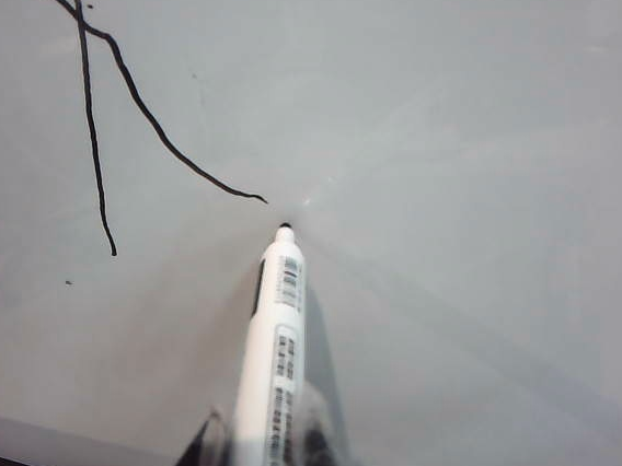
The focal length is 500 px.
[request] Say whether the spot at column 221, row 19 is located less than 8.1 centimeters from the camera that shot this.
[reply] No.
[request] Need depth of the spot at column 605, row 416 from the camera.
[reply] 18.2 centimeters.
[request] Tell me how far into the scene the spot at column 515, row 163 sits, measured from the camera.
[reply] 14.4 centimeters.
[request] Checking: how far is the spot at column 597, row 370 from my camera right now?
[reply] 17.2 centimeters.
